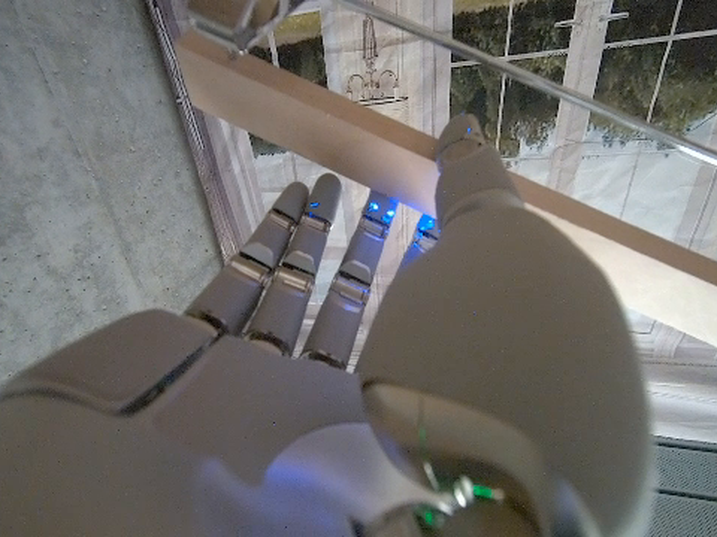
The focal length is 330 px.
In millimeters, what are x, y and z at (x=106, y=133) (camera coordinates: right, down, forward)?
(-403, -199, 532)

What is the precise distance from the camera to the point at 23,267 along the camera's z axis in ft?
1.383

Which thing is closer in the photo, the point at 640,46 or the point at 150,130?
the point at 640,46

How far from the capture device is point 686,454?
132.1cm

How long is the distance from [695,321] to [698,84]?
19.34 inches

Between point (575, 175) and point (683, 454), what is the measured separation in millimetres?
1496

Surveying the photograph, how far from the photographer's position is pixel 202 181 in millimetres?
686

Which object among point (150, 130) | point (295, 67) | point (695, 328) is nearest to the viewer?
point (695, 328)

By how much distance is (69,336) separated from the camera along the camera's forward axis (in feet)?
1.566

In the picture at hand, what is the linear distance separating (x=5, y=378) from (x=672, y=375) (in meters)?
1.056

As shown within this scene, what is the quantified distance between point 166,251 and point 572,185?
2.412 ft

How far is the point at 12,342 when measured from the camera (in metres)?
0.411

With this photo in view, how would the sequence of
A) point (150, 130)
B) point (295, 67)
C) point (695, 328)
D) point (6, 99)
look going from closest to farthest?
point (695, 328) → point (6, 99) → point (295, 67) → point (150, 130)

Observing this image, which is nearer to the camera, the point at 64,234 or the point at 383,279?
the point at 64,234

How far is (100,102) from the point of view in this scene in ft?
1.707

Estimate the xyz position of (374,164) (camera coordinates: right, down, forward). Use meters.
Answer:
(0.007, -0.041, 0.143)

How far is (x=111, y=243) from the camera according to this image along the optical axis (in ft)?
1.777

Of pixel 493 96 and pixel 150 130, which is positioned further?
pixel 150 130

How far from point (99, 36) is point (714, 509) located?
214.0 centimetres

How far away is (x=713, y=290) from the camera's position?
130 millimetres

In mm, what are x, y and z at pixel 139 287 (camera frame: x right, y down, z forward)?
(-398, 32, 596)

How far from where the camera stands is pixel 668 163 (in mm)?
489

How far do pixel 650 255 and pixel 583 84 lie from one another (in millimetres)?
459
